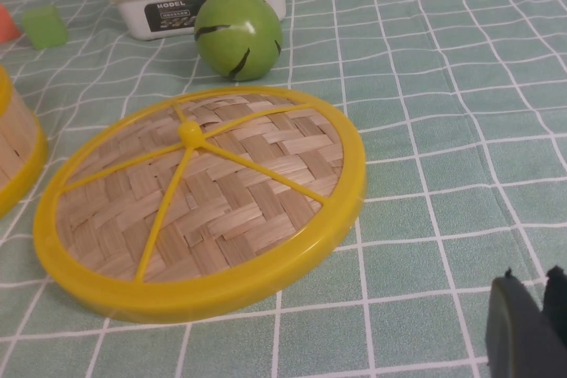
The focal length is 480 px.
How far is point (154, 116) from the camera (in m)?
0.37
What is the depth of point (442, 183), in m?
0.32
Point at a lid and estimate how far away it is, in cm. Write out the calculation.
Location: (210, 199)
Edges: (39, 259), (364, 151)
Apparent size = sqrt((364 - 39)^2 + (259 - 151)^2) = 342 px
Physical size: about 21.0 cm
Distance = focal length * physical size / apparent size = 480 * 21.0 / 342 = 29.5 cm
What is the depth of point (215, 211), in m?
0.28
